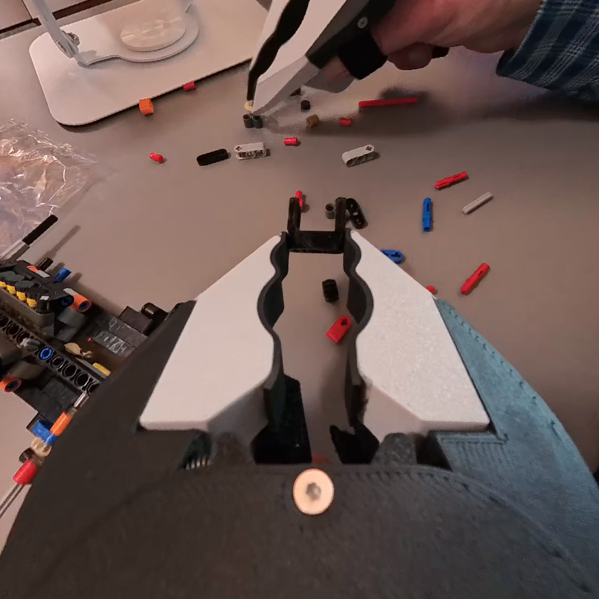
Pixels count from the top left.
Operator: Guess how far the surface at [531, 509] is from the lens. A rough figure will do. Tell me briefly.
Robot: The distance from the camera to the surface at [531, 509] is 5 centimetres.
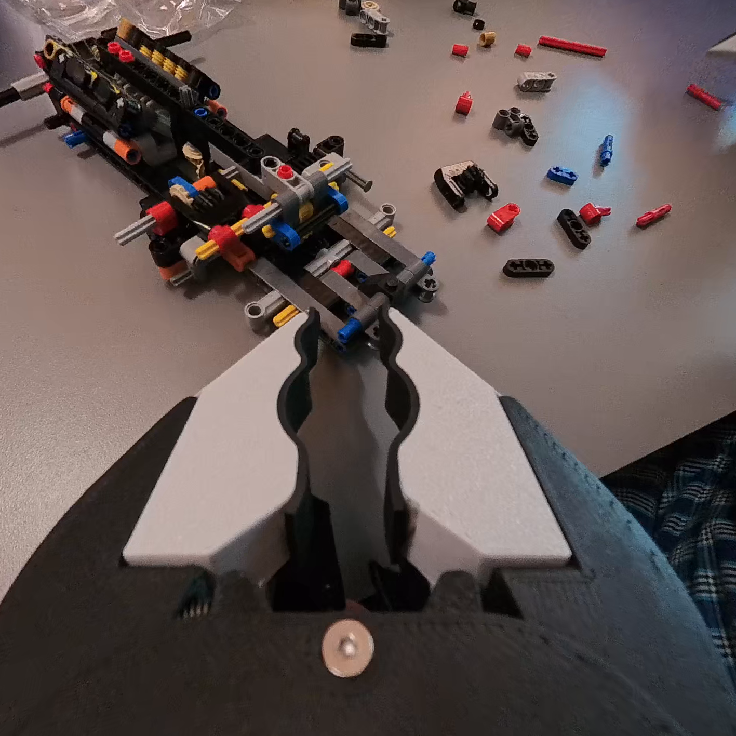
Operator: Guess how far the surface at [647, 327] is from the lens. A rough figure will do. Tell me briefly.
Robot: The distance from the camera to the surface at [647, 327] is 19 centimetres.
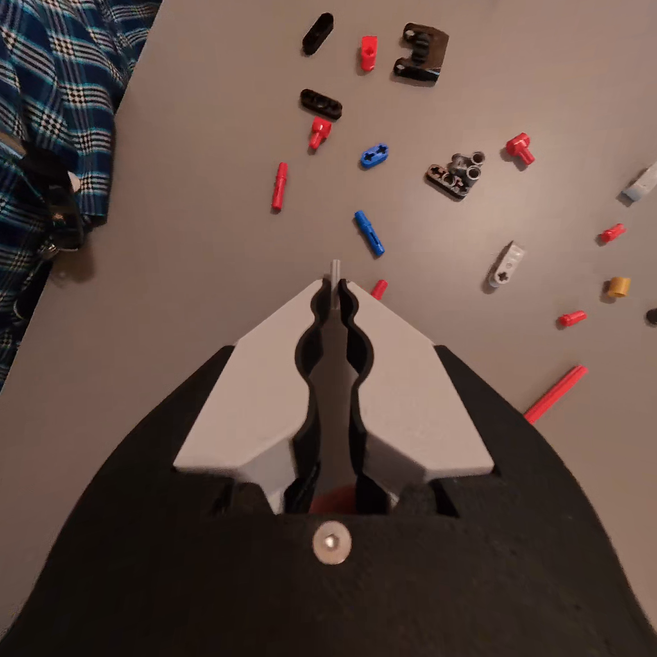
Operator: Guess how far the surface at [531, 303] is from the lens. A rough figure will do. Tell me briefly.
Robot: The distance from the camera to the surface at [531, 303] is 16 centimetres.
